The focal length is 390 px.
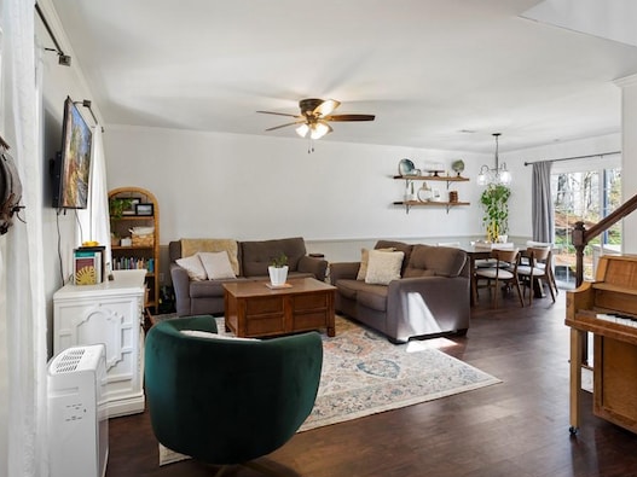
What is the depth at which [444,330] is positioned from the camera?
4.02m

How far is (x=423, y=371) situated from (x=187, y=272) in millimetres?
2900

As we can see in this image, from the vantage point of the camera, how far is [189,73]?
10.6 feet

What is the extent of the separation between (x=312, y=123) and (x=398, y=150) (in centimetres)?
348

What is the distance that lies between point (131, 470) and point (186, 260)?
3.08 meters

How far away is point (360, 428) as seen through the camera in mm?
2362

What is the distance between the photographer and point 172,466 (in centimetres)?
196

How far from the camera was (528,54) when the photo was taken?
3074 millimetres

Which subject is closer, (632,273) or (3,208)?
(3,208)

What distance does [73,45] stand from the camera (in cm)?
266

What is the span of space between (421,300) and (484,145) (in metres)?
4.18

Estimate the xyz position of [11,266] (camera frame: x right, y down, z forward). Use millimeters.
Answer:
(-1089, 99, 1303)

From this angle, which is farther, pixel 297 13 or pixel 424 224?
pixel 424 224

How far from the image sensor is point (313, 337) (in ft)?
5.70

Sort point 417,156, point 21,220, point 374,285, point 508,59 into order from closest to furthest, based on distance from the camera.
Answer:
1. point 21,220
2. point 508,59
3. point 374,285
4. point 417,156

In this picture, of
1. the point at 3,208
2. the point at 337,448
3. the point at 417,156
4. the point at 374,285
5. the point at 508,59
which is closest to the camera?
the point at 3,208

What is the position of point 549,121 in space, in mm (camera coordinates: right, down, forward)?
(2967, -1514, 5185)

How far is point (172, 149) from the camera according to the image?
5349mm

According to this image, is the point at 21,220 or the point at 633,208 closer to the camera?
the point at 21,220

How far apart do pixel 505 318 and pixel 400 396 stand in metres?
2.72

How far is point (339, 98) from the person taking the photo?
3994 mm

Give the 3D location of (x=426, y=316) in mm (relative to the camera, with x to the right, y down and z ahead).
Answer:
(1063, 784, 3924)

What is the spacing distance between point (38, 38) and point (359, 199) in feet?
17.1
